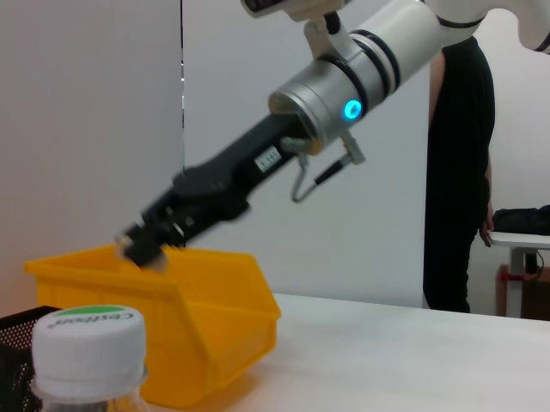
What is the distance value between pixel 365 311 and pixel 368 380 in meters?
0.251

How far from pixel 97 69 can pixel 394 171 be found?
0.457m

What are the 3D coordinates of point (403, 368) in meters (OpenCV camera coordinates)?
(0.147, 0.175, 0.576)

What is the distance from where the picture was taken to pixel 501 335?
2.252 feet

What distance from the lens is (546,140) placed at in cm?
265.3

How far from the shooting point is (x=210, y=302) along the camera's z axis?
0.591 metres

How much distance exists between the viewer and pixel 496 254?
2800 mm

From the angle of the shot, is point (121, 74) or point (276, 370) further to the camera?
point (121, 74)

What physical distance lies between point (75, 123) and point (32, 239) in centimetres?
15.4

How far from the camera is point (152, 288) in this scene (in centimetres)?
45.8

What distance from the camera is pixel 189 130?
35.57 inches

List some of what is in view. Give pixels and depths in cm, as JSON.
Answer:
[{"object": "bottle cap", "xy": [85, 343], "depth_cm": 14.5}]

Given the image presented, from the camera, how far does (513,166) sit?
2718mm

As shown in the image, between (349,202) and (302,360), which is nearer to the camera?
(302,360)

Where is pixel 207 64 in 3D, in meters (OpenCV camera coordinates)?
(-0.104, -0.242, 0.882)

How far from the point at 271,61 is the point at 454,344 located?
507mm

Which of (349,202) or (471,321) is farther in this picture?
(349,202)

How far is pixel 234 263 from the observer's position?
0.574m
